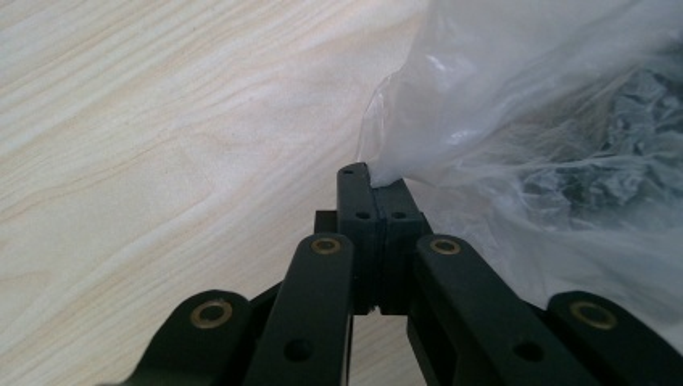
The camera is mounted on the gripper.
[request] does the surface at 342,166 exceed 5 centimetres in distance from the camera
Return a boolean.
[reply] True
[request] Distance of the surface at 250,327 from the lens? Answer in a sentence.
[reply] The surface at 250,327 appears at a camera distance of 6.1 centimetres.
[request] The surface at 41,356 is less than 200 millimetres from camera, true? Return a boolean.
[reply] True
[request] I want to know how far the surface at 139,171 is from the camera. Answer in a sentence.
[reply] The z-distance from the camera to the surface at 139,171 is 13.7 centimetres.
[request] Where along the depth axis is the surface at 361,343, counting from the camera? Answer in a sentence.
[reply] In this image, the depth of the surface at 361,343 is roughly 12.2 centimetres.
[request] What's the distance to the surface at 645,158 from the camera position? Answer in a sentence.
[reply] The surface at 645,158 appears at a camera distance of 10.6 centimetres.
